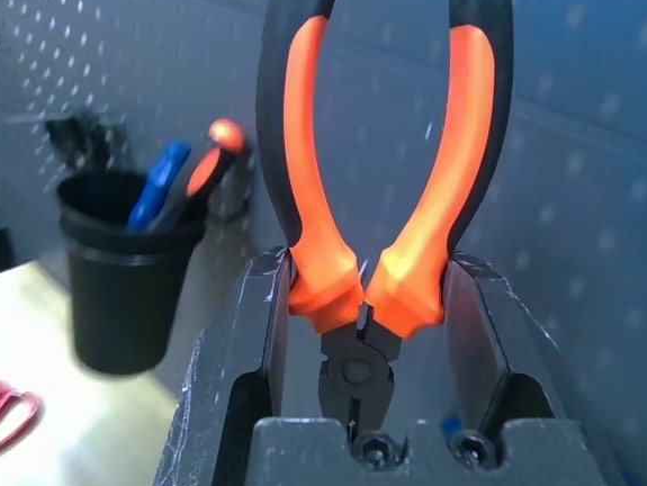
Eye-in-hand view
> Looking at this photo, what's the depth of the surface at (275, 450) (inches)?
about 2.7 inches
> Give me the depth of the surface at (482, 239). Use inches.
about 8.4 inches
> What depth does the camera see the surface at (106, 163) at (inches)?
about 14.6 inches
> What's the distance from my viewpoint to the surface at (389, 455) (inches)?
about 2.8 inches
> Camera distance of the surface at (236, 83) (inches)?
about 11.2 inches
